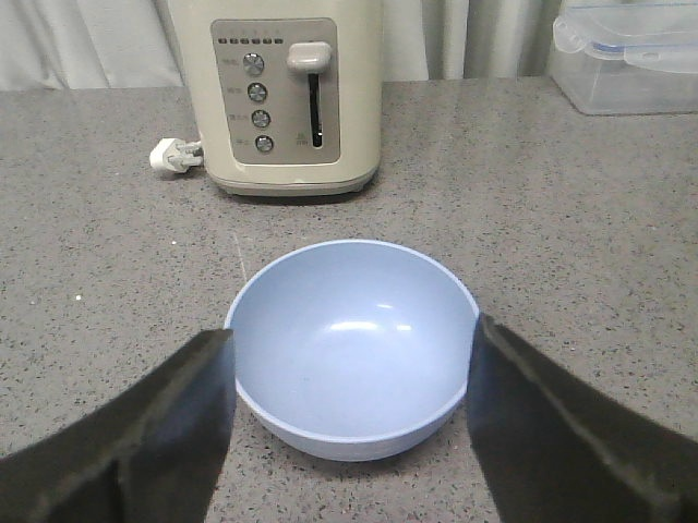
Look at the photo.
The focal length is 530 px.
Query: For this image, determine the depth of the point at (310, 182). Answer in centimeters. No need to be exact. Answer in a sentence.
Result: It's about 43cm away.
Query: What's the distance from my viewpoint to the point at (95, 33)? Answer in centimeters. No need to be exact. Tell me briefly.
Result: Close to 60cm.
Query: Am I right that the point at (549, 373) is closer to the camera than the point at (259, 97), or not? (yes/no)
Result: yes
Query: Need depth of the point at (272, 303) from the camera. Answer in centimeters. No need to be exact. Answer in a sentence.
Result: I'd say 32cm.
